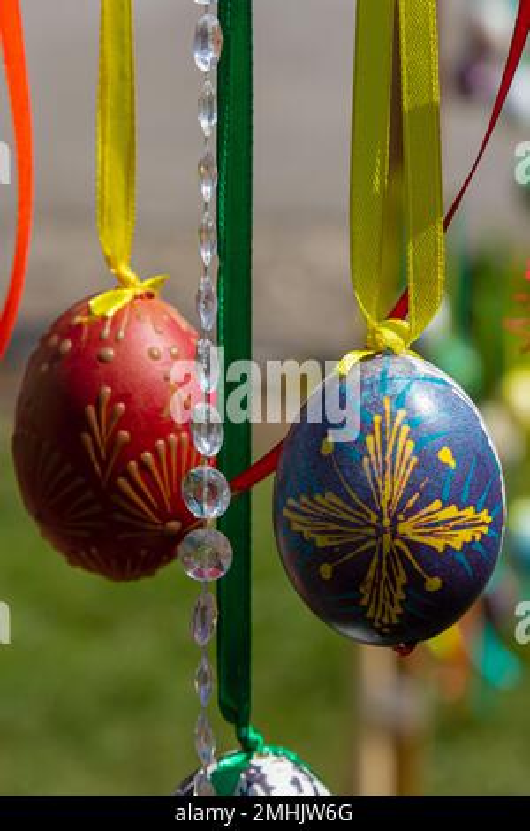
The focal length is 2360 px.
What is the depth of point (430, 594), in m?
0.461
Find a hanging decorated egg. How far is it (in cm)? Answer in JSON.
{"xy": [391, 503], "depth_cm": 45.7}
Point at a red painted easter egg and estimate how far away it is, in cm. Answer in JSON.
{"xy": [108, 437], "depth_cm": 49.0}
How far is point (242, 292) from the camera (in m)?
0.475
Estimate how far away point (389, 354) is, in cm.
46.5
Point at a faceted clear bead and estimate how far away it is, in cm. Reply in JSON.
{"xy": [204, 619], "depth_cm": 46.1}
